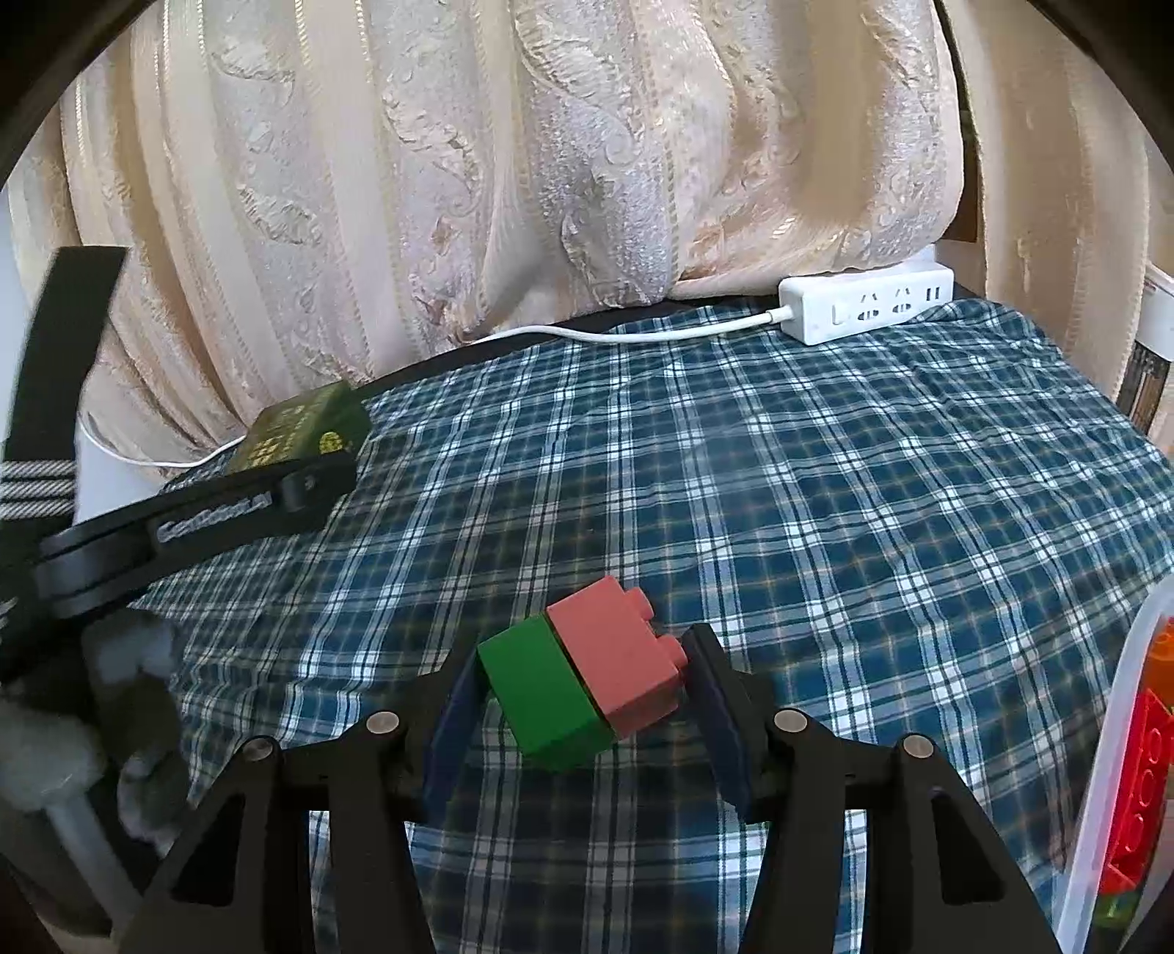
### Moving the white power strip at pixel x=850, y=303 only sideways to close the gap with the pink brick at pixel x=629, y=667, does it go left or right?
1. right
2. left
2. left

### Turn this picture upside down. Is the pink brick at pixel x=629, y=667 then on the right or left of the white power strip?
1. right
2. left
1. right

